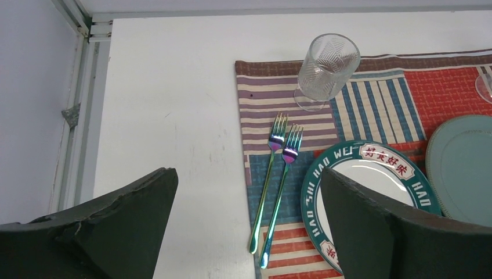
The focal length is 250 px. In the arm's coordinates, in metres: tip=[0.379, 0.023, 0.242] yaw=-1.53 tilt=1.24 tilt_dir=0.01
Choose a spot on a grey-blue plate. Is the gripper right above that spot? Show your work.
Grey-blue plate: pixel (458, 158)
Going straight down, the gripper lands at: (237, 210)
Gap right in the picture ≈ 0.352 m
Gap up in the picture ≈ 0.082 m
Picture right, in the arm's axes = (cos(yaw), sin(yaw)) = (cos(-1.53), sin(-1.53)) = (0.041, -0.999)
Picture up, in the arm's axes = (-sin(yaw), cos(yaw)) = (0.999, 0.041)
Move = gap right * picture right + gap up * picture up = 0.352 * (0.041, -0.999) + 0.082 * (0.999, 0.041) = (0.096, -0.348) m
New position = tip + move = (0.379, 0.023) + (0.096, -0.348) = (0.475, -0.325) m
Length of the move = sqrt(0.096^2 + (-0.348)^2) = 0.361 m
Lined up (within 0.02 m)? 0.361 >= 0.02, so no
